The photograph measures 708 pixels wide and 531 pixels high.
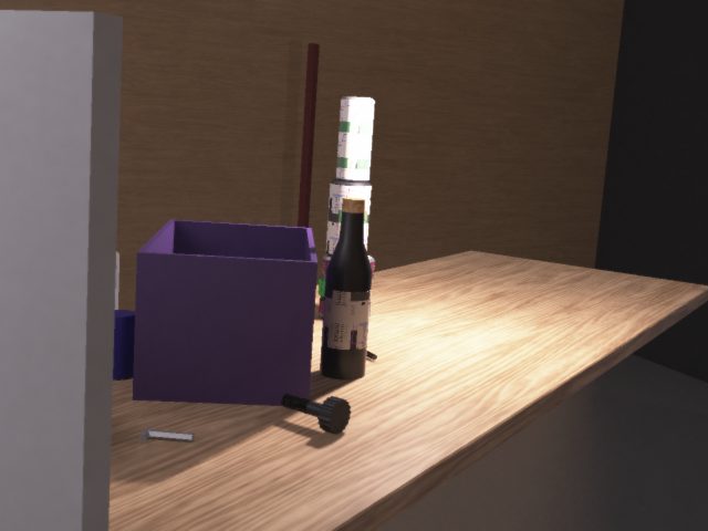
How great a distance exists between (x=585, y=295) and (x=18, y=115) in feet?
5.137

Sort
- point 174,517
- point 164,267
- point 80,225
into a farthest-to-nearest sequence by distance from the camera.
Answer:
point 164,267
point 174,517
point 80,225

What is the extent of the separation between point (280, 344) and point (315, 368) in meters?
0.185

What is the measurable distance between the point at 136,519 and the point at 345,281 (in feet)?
1.592

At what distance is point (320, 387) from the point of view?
1181 millimetres

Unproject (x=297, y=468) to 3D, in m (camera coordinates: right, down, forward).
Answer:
(-0.055, 0.195, 0.915)

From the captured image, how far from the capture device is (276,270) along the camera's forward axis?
1.072 meters

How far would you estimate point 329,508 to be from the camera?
2.721ft

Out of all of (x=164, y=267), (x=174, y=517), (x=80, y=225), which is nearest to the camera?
(x=80, y=225)

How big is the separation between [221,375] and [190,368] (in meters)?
0.036

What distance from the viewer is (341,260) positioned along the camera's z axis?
1.203 metres

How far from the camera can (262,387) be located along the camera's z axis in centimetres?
109.4

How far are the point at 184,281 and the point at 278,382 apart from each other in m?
0.157

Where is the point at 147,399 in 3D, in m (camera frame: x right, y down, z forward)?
(-0.234, 0.153, 1.087)

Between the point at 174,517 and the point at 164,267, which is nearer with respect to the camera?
the point at 174,517

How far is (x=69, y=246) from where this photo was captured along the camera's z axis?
504mm

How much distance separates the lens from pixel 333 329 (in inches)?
47.77

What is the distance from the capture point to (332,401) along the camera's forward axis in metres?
1.012

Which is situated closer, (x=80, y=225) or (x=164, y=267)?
(x=80, y=225)

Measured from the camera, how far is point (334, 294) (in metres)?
1.207

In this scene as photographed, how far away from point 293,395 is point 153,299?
191mm

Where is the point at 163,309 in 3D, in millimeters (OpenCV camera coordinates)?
(-214, 49, 1071)
